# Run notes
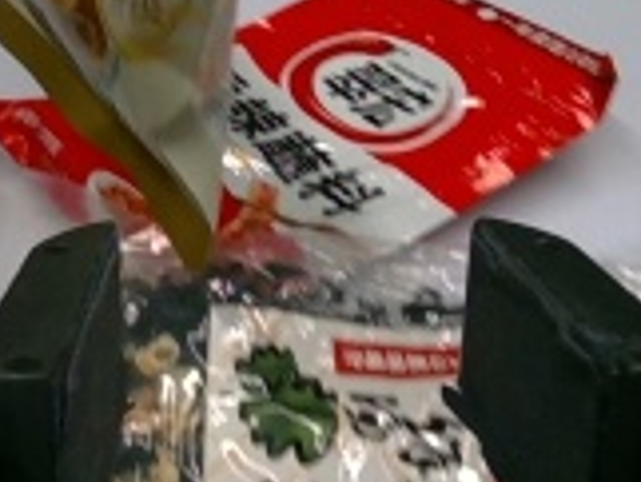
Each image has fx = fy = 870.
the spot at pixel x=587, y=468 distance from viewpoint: 3.0in.
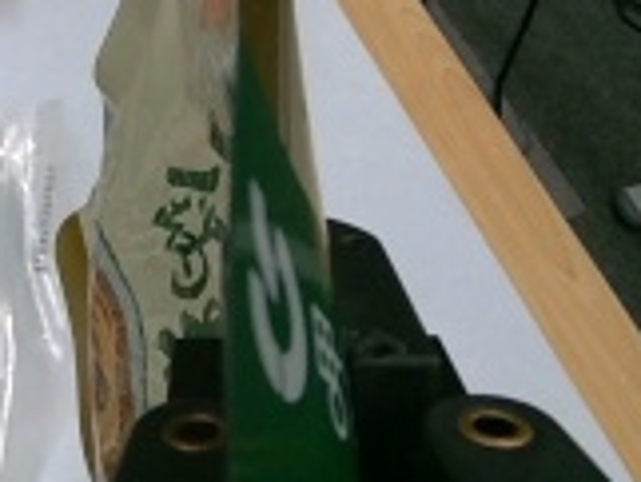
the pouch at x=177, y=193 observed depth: 4.7in.
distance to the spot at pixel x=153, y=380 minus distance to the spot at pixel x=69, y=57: -9.9in.
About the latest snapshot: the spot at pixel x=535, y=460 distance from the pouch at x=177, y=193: 2.6in.
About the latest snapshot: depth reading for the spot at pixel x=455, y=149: 18.6in.
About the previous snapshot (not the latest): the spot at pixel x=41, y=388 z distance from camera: 2.7in.
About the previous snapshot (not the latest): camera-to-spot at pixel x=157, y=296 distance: 9.7in.
